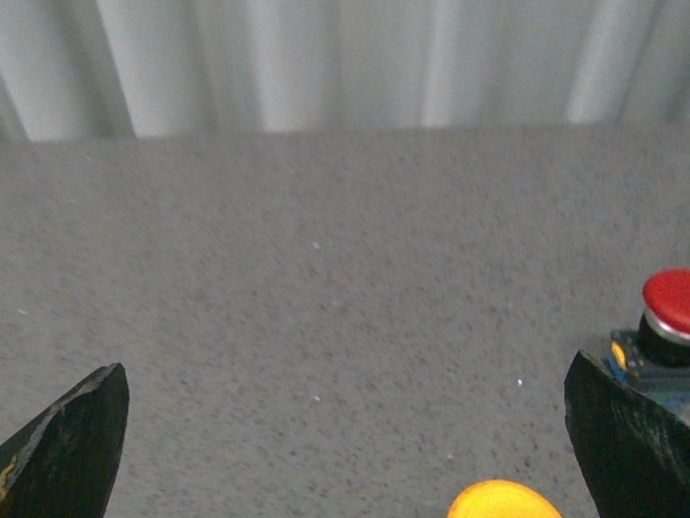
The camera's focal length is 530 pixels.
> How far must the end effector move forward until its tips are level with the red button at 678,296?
That'd be 11.6 centimeters.
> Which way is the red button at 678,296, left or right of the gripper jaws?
Right, judging by the image.
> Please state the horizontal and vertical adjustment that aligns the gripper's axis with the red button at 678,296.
It's 16.4 centimeters right and 6.2 centimeters down in the gripper's frame.
